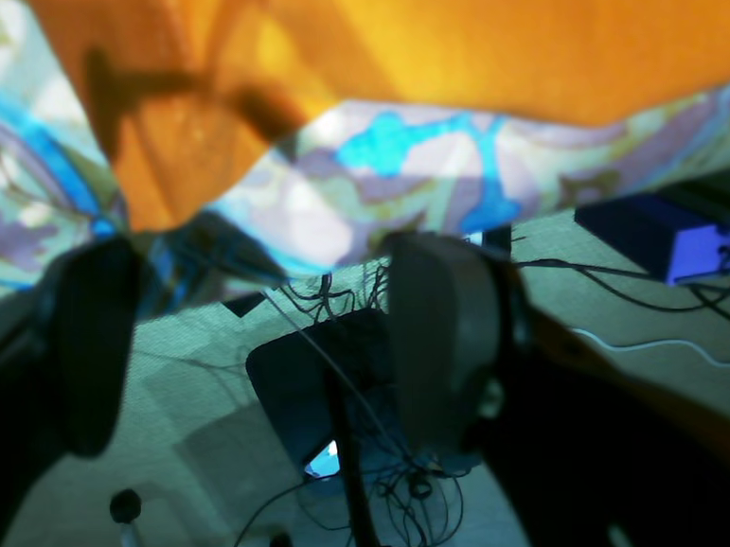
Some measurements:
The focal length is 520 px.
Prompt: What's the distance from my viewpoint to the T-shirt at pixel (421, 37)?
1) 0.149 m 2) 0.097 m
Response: 2)

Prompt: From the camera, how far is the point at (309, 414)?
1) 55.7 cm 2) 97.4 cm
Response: 2)

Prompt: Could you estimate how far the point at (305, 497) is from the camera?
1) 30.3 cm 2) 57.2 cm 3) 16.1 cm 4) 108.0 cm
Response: 4)

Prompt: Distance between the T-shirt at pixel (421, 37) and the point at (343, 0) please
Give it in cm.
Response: 1.5 cm.

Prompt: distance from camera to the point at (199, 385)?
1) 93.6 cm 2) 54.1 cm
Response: 1)

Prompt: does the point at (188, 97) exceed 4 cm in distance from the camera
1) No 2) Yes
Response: 2)

